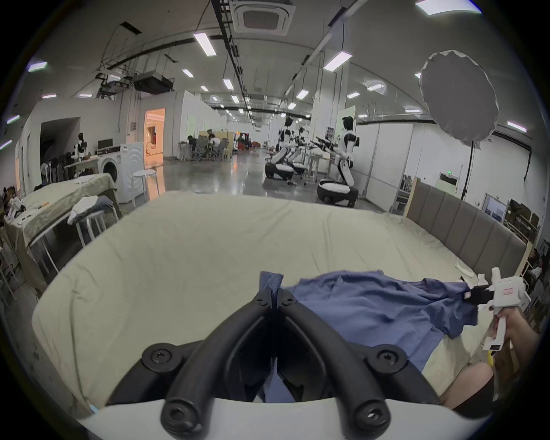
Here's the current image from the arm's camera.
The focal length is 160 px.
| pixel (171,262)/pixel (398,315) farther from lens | pixel (171,262) |
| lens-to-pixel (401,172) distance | 2.3m |
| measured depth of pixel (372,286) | 0.4m |
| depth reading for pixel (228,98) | 6.5m |
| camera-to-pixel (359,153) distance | 3.6m |
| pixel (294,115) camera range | 7.0m |
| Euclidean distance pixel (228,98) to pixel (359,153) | 6.9m |
